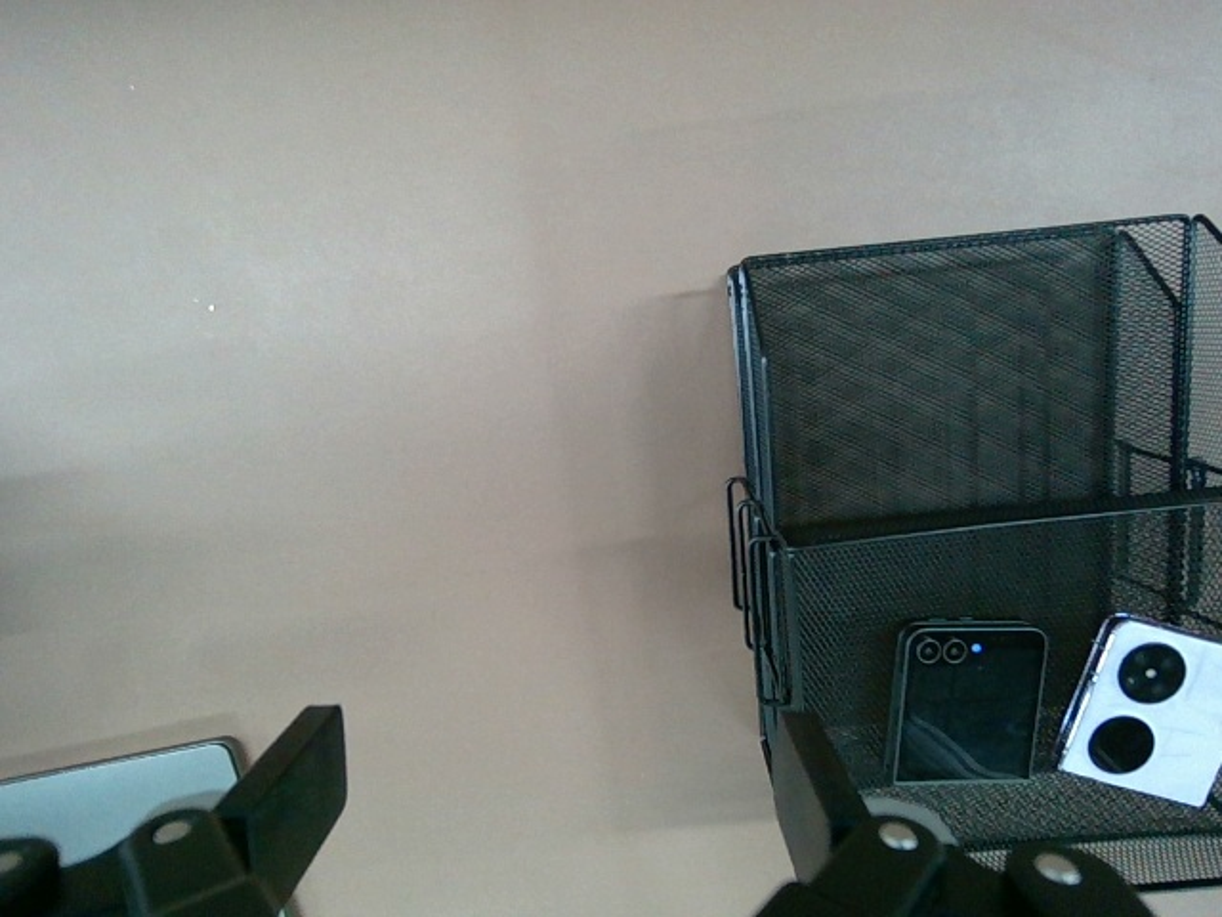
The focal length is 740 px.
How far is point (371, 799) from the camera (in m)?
0.534
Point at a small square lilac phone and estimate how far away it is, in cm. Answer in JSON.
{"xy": [1142, 713], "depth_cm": 37.1}
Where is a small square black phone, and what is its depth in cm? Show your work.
Position in the image: (969, 700)
Edge pixels: (892, 703), (1039, 703)
Size in pixels = 1039 - 892 = 147 px
Actual size ≈ 7.6 cm
Depth = focal length · actual size / size in pixels = 740 · 7.6 / 147 = 38.3 cm
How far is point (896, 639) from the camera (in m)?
0.367
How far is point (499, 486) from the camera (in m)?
0.491
